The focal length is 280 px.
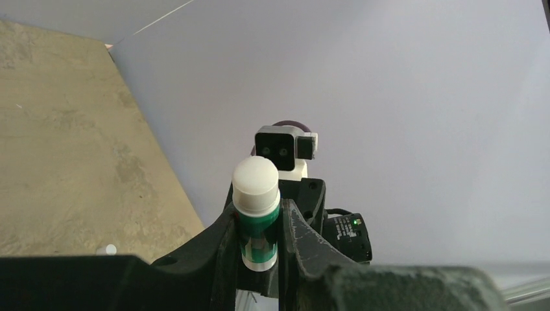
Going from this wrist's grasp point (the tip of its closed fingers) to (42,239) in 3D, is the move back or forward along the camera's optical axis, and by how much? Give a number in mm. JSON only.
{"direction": "forward", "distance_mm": 223}

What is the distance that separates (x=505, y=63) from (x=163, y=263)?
31.95 inches

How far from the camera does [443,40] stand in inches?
24.75

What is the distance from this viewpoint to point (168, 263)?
6.8 cm

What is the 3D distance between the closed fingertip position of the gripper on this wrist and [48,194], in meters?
0.42

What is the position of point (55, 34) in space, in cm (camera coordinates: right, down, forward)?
(-43.4, -23.9, 53.4)

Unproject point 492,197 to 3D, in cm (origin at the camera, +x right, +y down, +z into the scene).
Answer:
(54.5, 10.2, 70.4)

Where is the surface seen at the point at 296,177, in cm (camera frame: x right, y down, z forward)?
(1.7, 2.0, 28.7)

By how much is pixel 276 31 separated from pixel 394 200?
525 mm

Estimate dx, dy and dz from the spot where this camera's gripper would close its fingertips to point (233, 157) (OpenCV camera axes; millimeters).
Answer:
(-115, -25, 604)

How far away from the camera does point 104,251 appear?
437mm

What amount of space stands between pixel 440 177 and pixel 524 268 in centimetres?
35.3

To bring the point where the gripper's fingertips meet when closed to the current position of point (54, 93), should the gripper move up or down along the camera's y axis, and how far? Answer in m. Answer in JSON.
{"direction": "up", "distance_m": 0.136}

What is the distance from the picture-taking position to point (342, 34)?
65.2cm

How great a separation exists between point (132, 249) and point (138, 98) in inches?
15.80

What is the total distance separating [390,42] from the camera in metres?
0.64

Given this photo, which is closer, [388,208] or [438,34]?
[438,34]

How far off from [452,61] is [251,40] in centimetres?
47.3

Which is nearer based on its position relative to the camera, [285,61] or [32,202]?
[32,202]

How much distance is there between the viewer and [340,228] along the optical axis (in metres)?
0.31

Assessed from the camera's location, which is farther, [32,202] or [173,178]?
[173,178]

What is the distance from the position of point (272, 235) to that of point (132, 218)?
1.663ft

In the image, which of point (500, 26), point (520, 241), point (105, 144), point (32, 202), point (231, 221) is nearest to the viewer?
point (231, 221)

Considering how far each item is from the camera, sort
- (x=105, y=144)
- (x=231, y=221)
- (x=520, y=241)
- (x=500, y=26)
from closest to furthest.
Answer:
(x=231, y=221) < (x=105, y=144) < (x=500, y=26) < (x=520, y=241)

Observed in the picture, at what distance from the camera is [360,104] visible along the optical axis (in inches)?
26.99

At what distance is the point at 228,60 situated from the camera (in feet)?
2.28

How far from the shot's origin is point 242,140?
73.8cm
